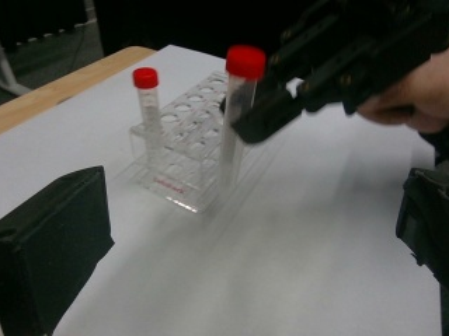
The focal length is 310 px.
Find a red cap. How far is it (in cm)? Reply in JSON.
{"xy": [246, 56], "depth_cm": 15.9}
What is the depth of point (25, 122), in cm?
39.7
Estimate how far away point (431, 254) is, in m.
0.076
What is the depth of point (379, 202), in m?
0.330
